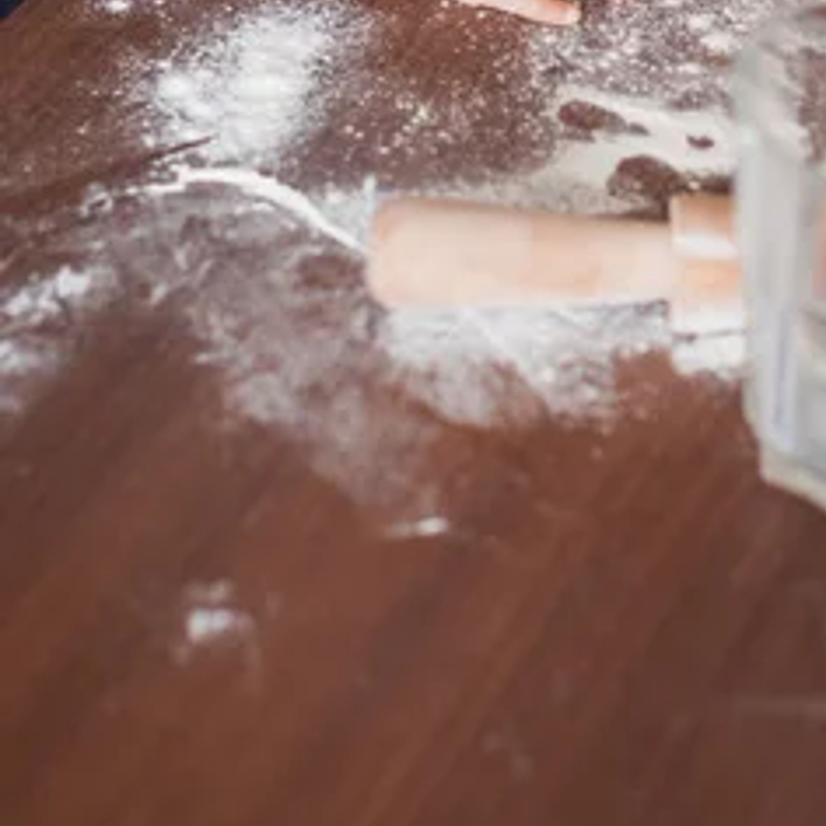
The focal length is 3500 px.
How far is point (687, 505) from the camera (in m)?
1.007
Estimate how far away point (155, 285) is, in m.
1.063
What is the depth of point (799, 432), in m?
1.019
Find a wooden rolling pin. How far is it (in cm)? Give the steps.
Position in the image: (558, 260)
Opposite edges: (369, 250), (736, 267)
Size in pixels = sqrt((736 - 369)**2 + (267 - 250)**2) = 367 px
Physical size ~ 11.0 cm
Depth = focal length * physical size / size in pixels = 3500 * 11.0 / 367 = 104.9 cm
